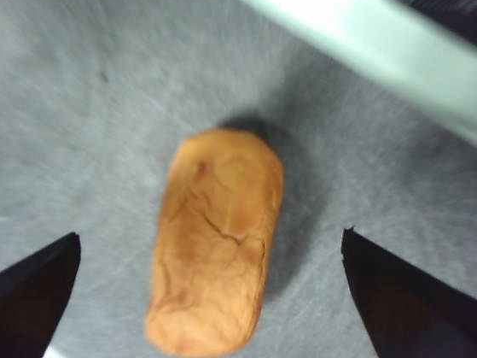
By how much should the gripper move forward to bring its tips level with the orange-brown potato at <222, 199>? That'd be 18 mm.
